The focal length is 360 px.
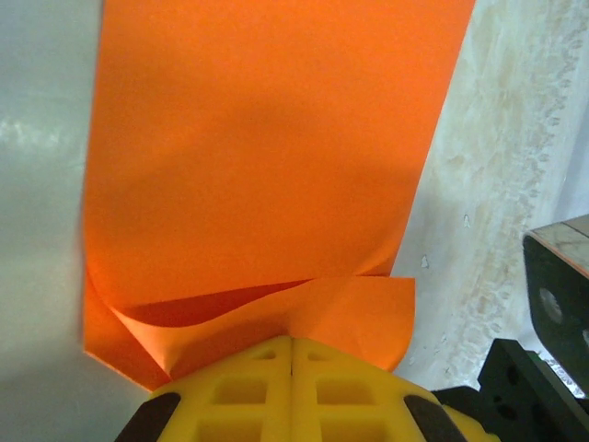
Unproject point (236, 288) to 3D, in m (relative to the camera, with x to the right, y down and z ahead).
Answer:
(-0.011, 0.014, 0.077)

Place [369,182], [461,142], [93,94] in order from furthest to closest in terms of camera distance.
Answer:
[461,142], [369,182], [93,94]

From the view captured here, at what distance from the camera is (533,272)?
105 millimetres

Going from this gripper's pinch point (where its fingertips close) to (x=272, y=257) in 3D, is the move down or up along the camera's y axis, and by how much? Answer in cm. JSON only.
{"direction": "up", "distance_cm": 2.7}

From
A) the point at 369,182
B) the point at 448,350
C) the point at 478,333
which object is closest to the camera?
the point at 369,182

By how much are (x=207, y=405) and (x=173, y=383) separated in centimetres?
1.1

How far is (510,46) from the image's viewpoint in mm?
181

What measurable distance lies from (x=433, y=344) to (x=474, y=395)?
8.0cm

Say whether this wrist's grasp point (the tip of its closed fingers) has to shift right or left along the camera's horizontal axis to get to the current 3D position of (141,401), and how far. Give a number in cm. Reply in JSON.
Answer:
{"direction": "left", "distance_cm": 2.8}

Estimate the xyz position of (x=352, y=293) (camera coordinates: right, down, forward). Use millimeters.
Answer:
(19, 21, 108)

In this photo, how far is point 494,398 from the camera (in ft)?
0.45

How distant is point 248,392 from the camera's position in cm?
7.3

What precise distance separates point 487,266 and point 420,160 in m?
0.17

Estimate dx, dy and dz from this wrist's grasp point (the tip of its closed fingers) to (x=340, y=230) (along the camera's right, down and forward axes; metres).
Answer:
(0.014, -0.032, 0.006)

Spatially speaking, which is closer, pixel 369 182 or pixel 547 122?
pixel 369 182

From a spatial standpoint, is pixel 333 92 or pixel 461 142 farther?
pixel 461 142

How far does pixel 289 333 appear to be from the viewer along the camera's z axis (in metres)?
0.09

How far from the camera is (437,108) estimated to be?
0.13m

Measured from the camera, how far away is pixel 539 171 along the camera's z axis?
13.37 inches

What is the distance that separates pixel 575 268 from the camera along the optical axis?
0.284 feet

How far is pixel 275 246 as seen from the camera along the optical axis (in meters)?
0.08

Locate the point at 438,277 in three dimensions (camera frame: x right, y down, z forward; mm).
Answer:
(75, 27, 180)

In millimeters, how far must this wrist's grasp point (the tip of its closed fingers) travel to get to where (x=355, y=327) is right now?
25

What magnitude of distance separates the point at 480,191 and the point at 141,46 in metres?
0.20

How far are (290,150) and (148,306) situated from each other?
0.04m

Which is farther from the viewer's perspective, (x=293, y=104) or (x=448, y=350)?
(x=448, y=350)
